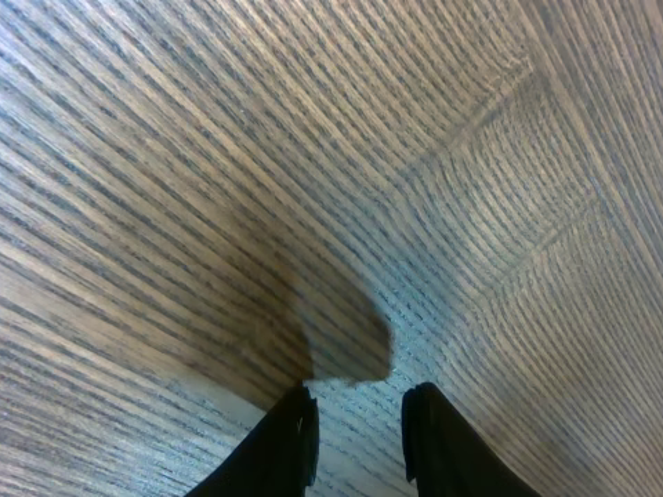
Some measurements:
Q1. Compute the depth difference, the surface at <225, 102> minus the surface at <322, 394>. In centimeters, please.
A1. -2.7 cm

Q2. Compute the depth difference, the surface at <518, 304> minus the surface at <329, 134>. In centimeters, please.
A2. 2.8 cm

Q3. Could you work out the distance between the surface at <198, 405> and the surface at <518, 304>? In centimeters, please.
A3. 7.6 cm

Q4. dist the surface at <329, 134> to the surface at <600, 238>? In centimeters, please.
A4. 7.6 cm

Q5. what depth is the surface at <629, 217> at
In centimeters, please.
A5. 10.8 cm

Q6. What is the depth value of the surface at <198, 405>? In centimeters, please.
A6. 9.1 cm

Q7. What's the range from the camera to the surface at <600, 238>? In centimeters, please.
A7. 10.8 cm

